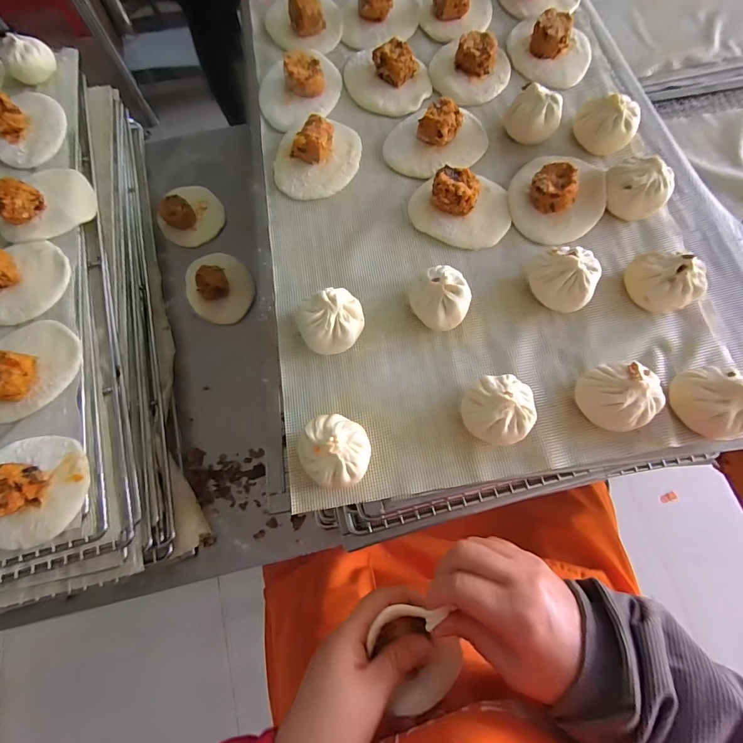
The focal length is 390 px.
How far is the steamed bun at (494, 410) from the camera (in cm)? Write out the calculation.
Opposite edges: (459, 410), (536, 410)
Real size: about 6.0 cm
Size in the image = 536 - 459 = 77 px
Depth = focal length * real size / size in the image = 390 * 6.0 / 77 = 30.4 cm
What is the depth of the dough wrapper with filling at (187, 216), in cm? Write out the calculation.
Opposite edges: (157, 216), (226, 216)
Real size: about 9.3 cm
Size in the image = 226 - 157 = 69 px
Depth = focal length * real size / size in the image = 390 * 9.3 / 69 = 52.6 cm
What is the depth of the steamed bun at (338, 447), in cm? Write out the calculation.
Opposite edges: (334, 413), (334, 489)
Real size: about 5.7 cm
Size in the image = 489 - 413 = 76 px
Depth = focal length * real size / size in the image = 390 * 5.7 / 76 = 29.2 cm
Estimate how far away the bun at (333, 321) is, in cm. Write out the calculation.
Opposite edges: (295, 321), (364, 321)
Real size: about 5.8 cm
Size in the image = 364 - 295 = 69 px
Depth = focal length * real size / size in the image = 390 * 5.8 / 69 = 32.8 cm
